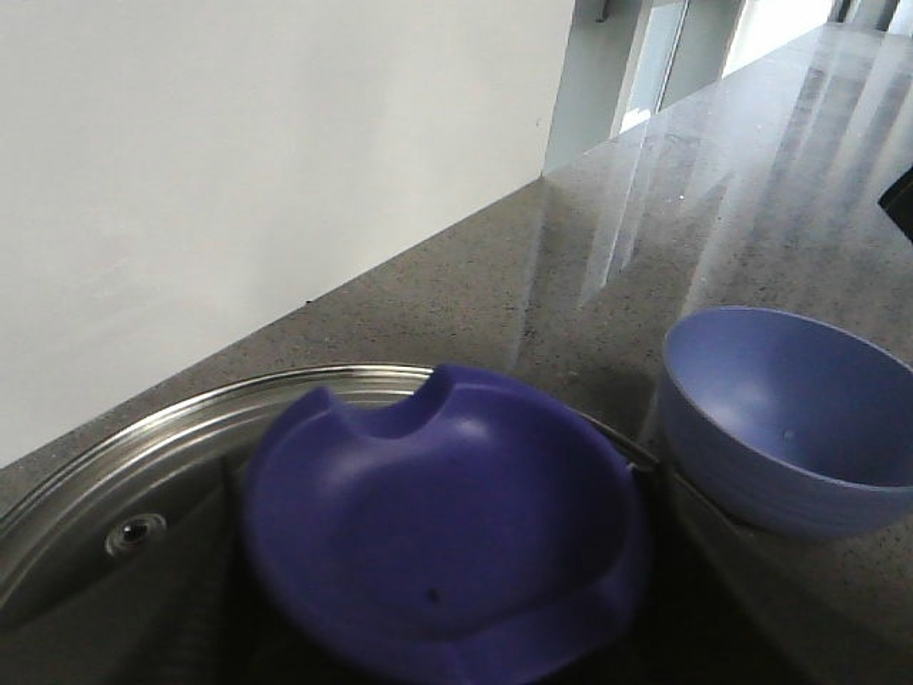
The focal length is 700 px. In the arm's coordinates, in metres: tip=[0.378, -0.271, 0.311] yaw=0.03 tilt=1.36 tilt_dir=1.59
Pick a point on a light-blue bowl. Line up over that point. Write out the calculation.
Light-blue bowl: at (788, 413)
Spot straight below the gripper: (455, 514)
Gap right in the image ≈ 0.207 m
Gap up in the image ≈ 0.235 m
Image right, in the arm's axes = (cos(yaw), sin(yaw)) = (cos(0.03), sin(0.03)) = (1.000, 0.030)
Image up, in the arm's axes = (-sin(yaw), cos(yaw)) = (-0.030, 1.000)
Move = gap right · image right + gap up · image up = 0.207 · (1.000, 0.030) + 0.235 · (-0.030, 1.000) = (0.200, 0.241) m
New position = tip + move = (0.378, -0.271) + (0.200, 0.241) = (0.578, -0.030) m
Distance to move = √(0.200² + 0.241²) = 0.313 m
Lined up before the move (within 0.02 m)? 0.313 ≥ 0.02, so no
